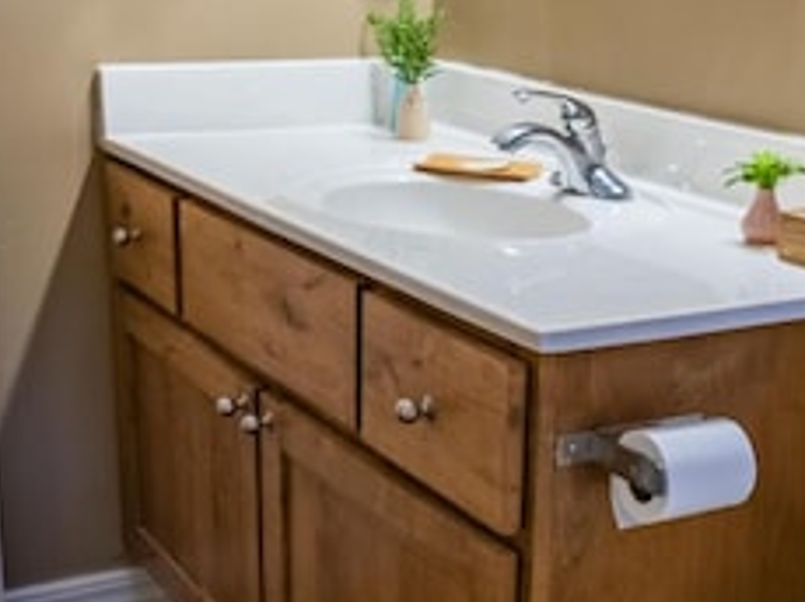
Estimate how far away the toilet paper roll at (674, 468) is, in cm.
133.7
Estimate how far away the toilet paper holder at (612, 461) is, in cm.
135.6
